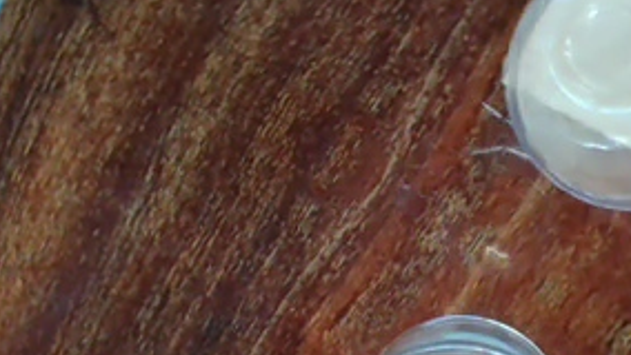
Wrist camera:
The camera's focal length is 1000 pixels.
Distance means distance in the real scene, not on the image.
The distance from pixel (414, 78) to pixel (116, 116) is fourteen centimetres.
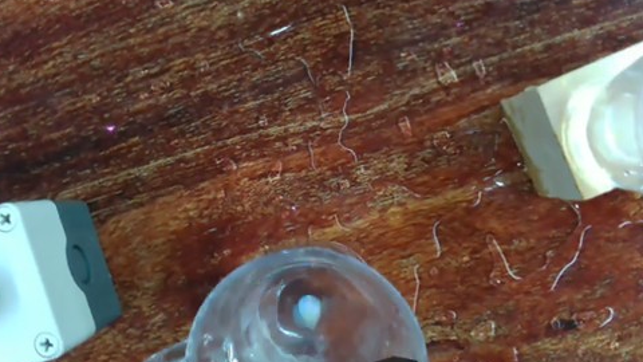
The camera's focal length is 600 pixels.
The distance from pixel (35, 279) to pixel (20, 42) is sixteen centimetres.
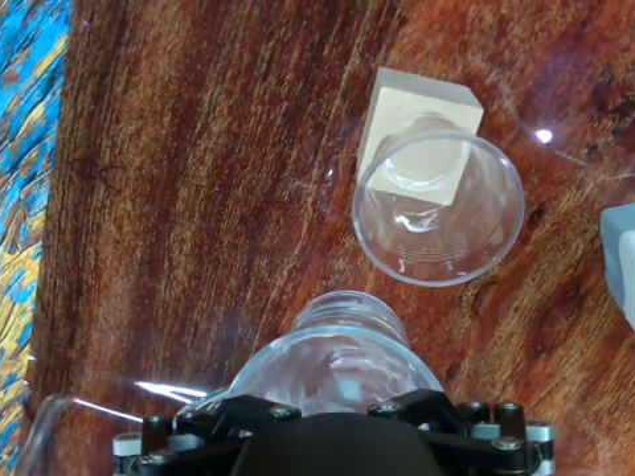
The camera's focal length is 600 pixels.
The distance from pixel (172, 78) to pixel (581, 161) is twenty-eight centimetres.
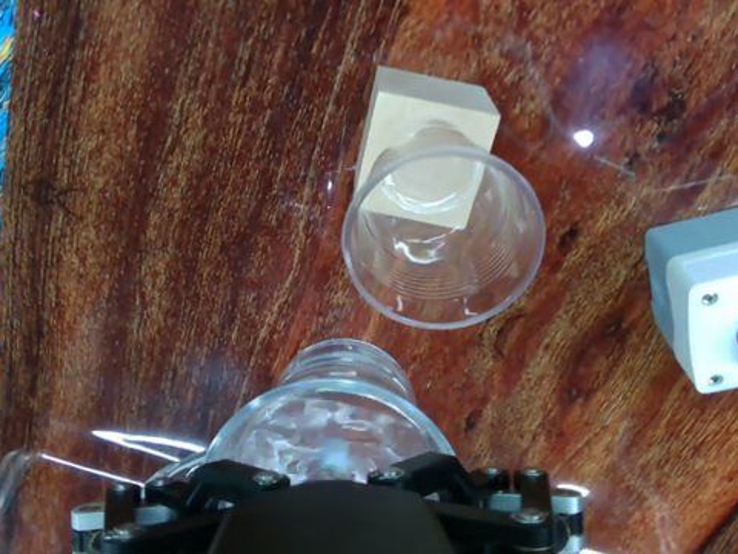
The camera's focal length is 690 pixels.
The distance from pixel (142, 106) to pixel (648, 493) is forty-four centimetres.
